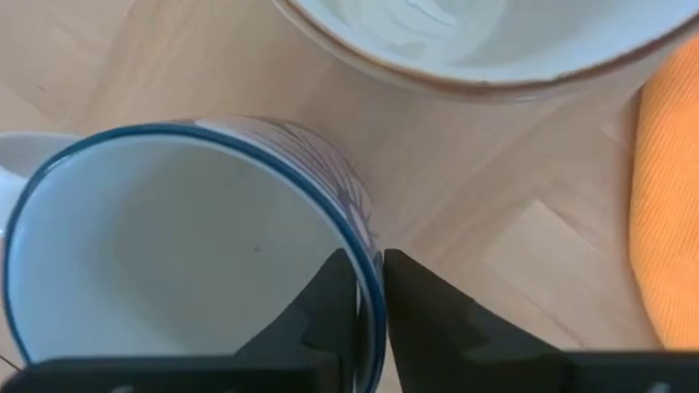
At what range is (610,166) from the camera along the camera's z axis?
0.752ft

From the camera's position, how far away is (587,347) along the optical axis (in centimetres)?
24.8

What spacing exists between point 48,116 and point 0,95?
32mm

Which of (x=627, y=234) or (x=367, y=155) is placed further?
(x=627, y=234)

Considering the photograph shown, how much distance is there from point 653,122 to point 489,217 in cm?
10.1

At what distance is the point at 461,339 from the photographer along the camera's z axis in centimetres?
6.3

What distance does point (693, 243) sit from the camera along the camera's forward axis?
0.215 m

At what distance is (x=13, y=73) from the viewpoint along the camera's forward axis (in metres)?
0.237

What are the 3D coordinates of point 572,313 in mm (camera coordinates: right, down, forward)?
(132, 69, 245)

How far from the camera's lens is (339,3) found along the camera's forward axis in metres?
0.181

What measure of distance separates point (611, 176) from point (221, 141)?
0.224 m

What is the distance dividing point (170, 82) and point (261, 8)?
5.5 cm

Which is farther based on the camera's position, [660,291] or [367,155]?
[660,291]

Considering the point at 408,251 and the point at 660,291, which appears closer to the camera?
the point at 408,251

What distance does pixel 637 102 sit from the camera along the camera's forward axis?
0.723ft

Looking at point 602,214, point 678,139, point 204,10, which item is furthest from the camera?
point 602,214

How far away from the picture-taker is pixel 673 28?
0.065 meters

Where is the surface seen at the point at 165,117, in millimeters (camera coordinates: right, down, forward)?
(-89, -38, 195)

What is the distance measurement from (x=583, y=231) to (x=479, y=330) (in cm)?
20.5

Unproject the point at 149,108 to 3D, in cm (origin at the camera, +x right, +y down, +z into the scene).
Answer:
(-9.7, -4.2, 19.5)

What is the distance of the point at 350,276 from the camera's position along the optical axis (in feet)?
0.284

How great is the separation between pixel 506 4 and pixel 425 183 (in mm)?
84

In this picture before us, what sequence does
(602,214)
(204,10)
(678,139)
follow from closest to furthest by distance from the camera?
(204,10), (678,139), (602,214)
